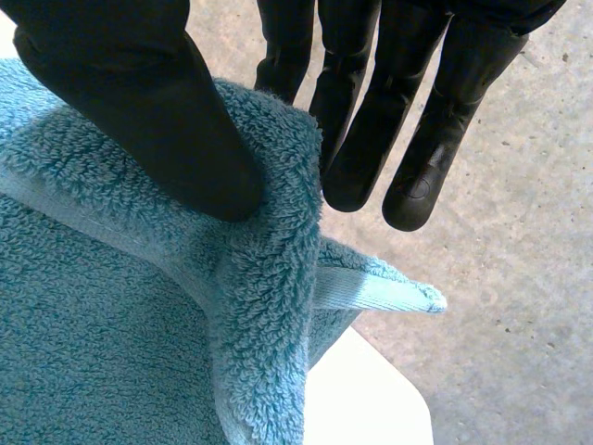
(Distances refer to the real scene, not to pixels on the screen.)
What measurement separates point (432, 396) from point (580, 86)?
613 millimetres

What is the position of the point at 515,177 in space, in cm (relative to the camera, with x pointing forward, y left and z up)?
(62.5, -38.4, 7.2)

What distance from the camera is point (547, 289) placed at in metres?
0.639

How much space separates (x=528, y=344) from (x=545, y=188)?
0.934 feet

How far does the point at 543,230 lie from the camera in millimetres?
626

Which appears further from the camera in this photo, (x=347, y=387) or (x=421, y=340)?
(x=421, y=340)

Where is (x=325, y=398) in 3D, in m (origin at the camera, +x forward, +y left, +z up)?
(0.542, -0.048, -0.266)

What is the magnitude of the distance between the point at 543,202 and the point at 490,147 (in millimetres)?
129

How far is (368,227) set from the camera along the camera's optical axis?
709 mm

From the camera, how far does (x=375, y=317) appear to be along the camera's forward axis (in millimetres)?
734

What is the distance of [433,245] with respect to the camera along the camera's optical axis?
68.1 cm

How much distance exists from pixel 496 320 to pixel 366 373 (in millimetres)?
260

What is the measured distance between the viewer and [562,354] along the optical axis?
64.8cm

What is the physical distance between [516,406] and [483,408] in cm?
5.8

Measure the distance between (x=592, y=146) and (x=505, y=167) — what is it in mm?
129

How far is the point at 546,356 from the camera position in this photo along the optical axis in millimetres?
657

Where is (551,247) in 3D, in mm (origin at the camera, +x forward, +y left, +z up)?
(627, -448, -49)

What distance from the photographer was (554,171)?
0.608m

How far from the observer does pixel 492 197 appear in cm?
64.0
